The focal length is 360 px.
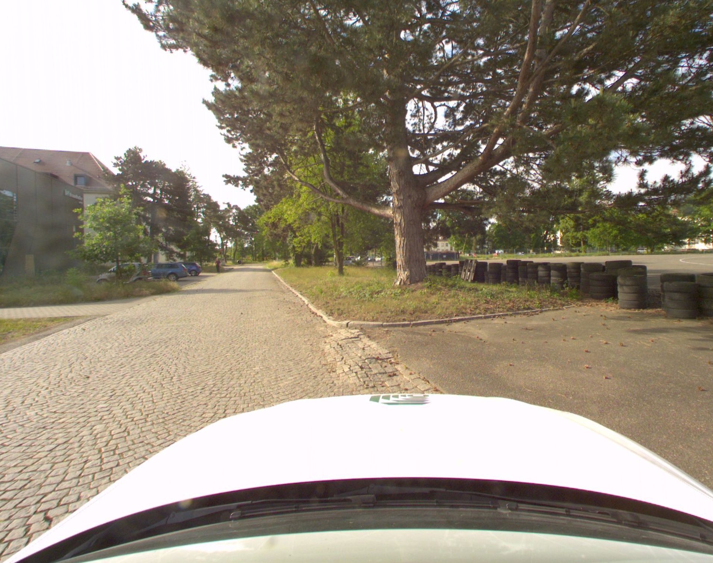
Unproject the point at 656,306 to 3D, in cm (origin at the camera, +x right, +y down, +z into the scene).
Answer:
(738, 61, 827)

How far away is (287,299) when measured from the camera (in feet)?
45.6

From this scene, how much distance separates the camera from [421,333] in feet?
20.9

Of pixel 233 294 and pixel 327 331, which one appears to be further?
pixel 233 294

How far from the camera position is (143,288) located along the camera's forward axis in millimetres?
19138

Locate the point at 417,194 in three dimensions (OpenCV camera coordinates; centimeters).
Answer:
(199, -276, 1140)

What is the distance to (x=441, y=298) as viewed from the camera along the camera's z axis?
9.42m

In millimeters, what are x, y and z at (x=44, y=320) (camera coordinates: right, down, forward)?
(-8671, 1039, 11401)

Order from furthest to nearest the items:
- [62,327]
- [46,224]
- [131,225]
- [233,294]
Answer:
[46,224]
[131,225]
[233,294]
[62,327]

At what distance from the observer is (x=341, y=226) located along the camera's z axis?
2293 cm

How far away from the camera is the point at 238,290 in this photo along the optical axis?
19.4m

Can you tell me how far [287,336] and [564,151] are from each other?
5.69m

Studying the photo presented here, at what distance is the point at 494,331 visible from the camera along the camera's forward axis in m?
6.66

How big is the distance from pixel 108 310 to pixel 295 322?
7.91m

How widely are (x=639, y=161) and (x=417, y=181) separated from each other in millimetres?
6698

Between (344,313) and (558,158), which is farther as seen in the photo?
(344,313)

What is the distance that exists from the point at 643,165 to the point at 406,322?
28.8 feet

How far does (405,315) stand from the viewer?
8.07 meters

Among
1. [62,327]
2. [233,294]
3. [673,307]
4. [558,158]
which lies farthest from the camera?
[233,294]

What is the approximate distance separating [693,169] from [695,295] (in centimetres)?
492

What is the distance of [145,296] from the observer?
59.0ft

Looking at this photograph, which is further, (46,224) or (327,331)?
(46,224)

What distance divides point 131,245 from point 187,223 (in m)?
33.4
